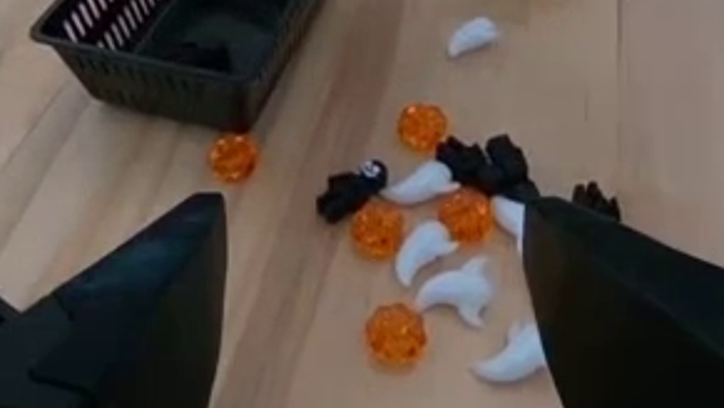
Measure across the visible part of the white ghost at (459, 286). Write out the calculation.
Real size ≈ 2.3 cm
Edge pixels: (434, 279), (492, 295)
Size in pixels = √((492 − 434)² + (295 − 279)²) = 60 px
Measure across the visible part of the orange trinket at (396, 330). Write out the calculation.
Real size ≈ 2.4 cm
Edge pixels: (396, 304), (396, 366)
Size in pixels = 366 − 304 = 62 px
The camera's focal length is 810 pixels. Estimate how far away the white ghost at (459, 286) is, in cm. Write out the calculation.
Depth = focal length × real size / size in pixels = 810 × 2.3 / 60 = 31.0 cm
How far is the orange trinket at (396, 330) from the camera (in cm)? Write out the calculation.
Depth = focal length × real size / size in pixels = 810 × 2.4 / 62 = 31.4 cm
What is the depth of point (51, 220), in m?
0.36
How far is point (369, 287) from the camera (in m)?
0.33
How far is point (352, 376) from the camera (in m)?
0.30
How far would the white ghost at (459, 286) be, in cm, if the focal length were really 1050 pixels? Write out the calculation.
Depth = focal length × real size / size in pixels = 1050 × 2.3 / 60 = 40.2 cm
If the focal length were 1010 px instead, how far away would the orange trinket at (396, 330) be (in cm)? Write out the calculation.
Depth = focal length × real size / size in pixels = 1010 × 2.4 / 62 = 39.1 cm
